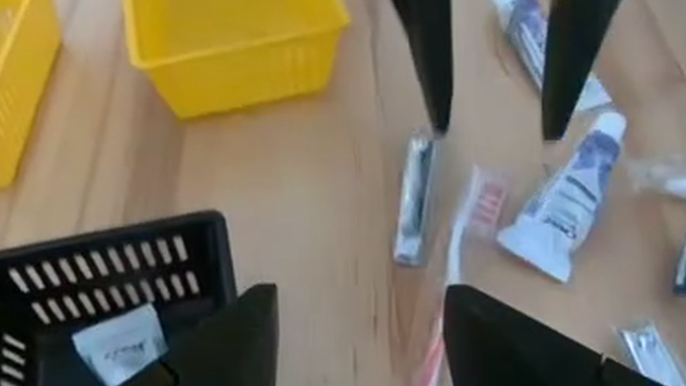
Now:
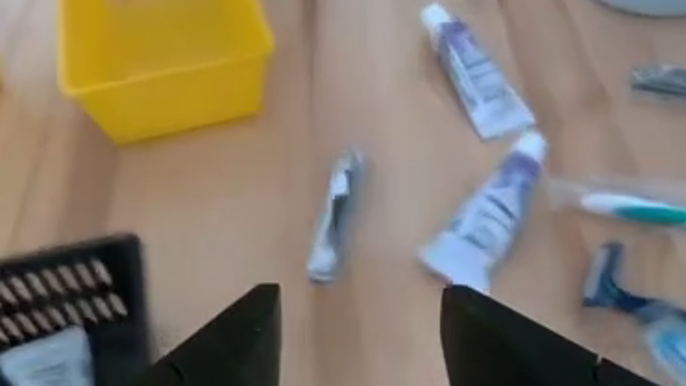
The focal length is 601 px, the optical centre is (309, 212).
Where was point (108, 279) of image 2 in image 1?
[185, 257]
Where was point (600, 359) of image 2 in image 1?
on the gripper
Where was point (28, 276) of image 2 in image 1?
[109, 252]
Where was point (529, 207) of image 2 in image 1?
[611, 190]
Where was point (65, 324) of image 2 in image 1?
[140, 301]
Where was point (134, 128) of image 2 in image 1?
[201, 103]
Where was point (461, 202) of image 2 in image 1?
[540, 183]
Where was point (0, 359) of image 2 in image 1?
[77, 336]
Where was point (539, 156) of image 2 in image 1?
[618, 136]
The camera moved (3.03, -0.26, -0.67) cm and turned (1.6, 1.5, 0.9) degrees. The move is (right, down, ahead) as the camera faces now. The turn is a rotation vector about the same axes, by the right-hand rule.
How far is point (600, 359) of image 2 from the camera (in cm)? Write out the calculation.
In image 1: it moves with the camera, so can't triangulate
Depth by eye ≈ 7.5 cm
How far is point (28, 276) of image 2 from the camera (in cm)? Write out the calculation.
In image 1: (109, 252)
Lens distortion: small
Corrected for the turn = (109, 252) rotated by (-1.6, -1.5, -0.9) degrees = (92, 273)
Disparity in x = 92 - 28 = 64 px
Pixels from centre = 92 - 309 = -217 px
Depth = (focal length * move right - pixels from centre * move ahead) / disparity = (601 * 3.03 - (-217) * (-0.67)) / 64 = (1821.03 - 145.39) / 64 = 1675.64 / 64 = 26.2 cm
